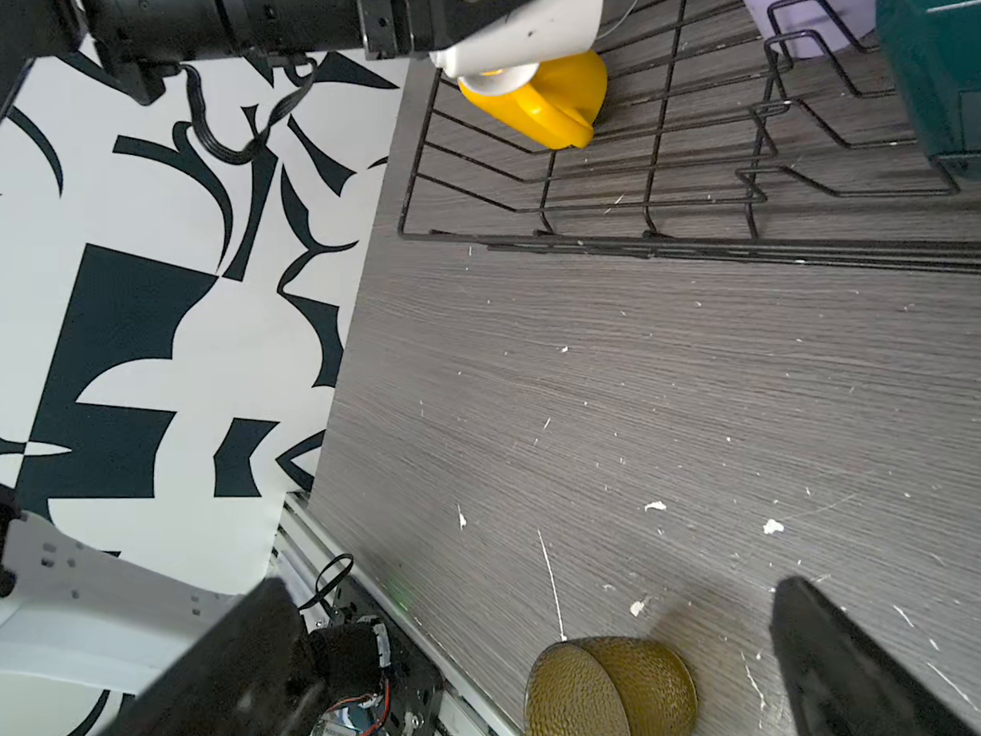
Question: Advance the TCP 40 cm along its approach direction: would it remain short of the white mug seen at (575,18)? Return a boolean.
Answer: false

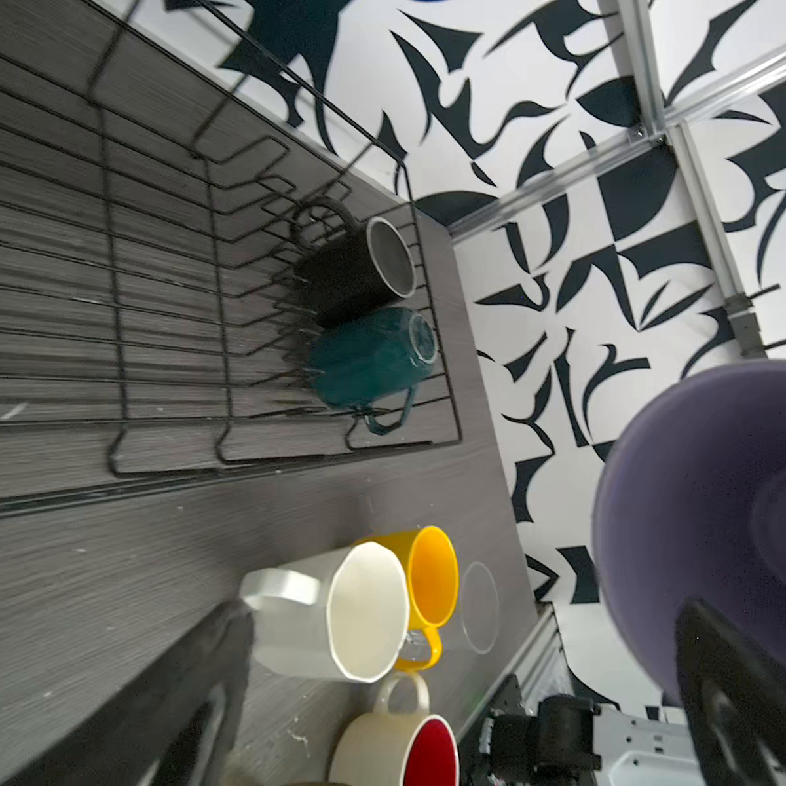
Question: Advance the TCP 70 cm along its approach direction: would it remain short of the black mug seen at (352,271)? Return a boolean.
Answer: false

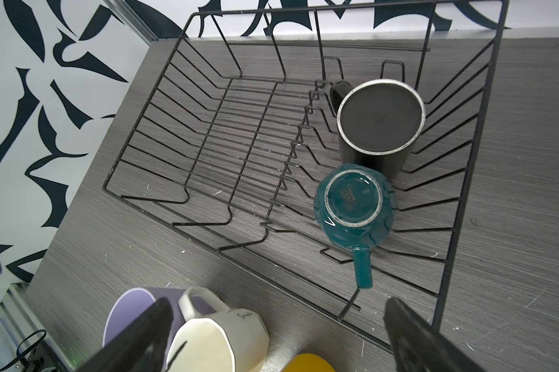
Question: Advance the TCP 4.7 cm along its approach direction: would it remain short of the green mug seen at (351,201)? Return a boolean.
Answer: true

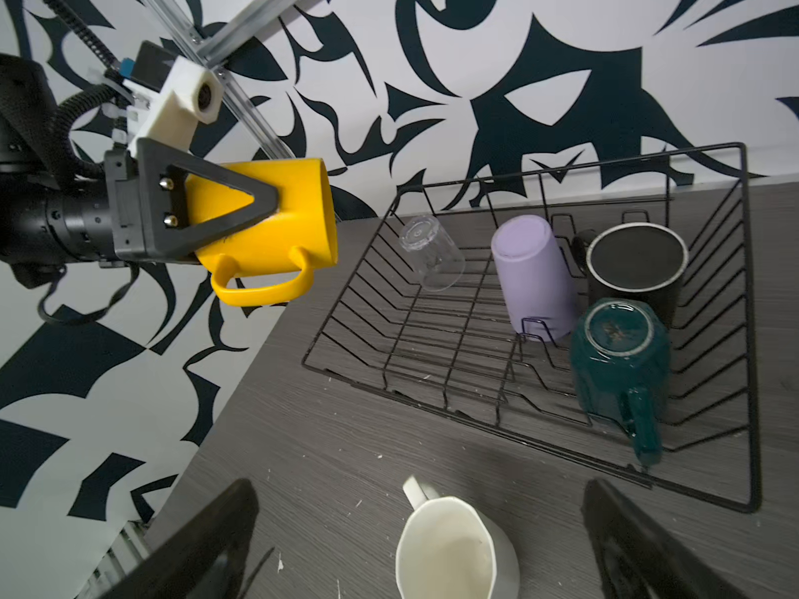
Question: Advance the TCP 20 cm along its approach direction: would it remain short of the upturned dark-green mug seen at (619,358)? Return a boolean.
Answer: false

